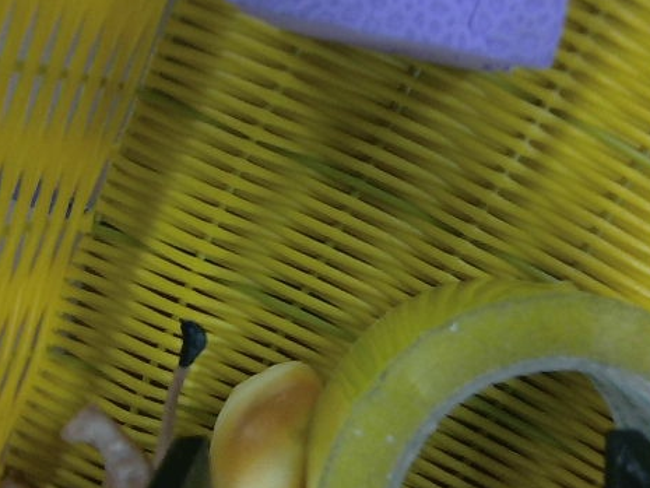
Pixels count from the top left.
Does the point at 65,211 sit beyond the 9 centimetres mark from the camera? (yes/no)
yes
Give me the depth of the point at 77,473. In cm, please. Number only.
22.4
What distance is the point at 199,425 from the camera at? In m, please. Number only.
0.216
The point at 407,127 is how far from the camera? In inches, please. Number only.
7.2
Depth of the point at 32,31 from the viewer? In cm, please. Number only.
15.0
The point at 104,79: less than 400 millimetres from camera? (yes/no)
yes
